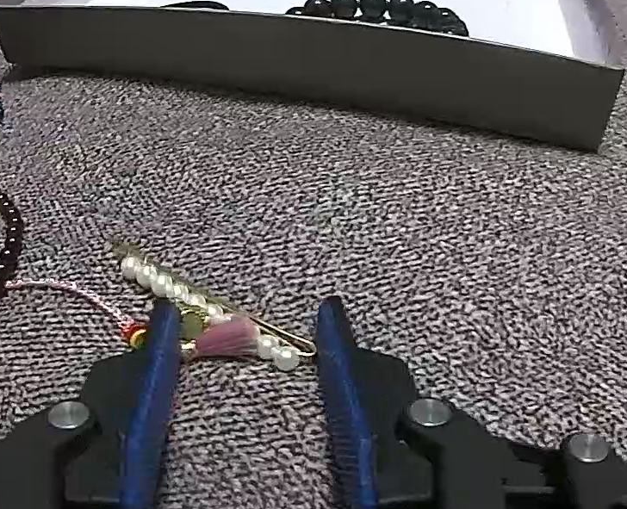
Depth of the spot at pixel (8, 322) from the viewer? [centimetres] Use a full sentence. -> Relative to the camera, the spot at pixel (8, 322) sits at a depth of 12.9 centimetres.
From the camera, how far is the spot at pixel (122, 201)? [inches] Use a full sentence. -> The camera sees the spot at pixel (122, 201) at a depth of 6.4 inches.
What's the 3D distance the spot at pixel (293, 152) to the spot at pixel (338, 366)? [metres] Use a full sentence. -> The distance of the spot at pixel (293, 152) from the spot at pixel (338, 366) is about 0.096 metres.
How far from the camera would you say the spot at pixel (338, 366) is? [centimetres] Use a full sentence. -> Seen from the camera, the spot at pixel (338, 366) lies at a depth of 10.0 centimetres.
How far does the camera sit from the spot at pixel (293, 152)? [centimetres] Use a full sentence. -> The spot at pixel (293, 152) is at a depth of 17.7 centimetres.
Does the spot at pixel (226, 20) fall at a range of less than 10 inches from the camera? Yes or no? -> yes
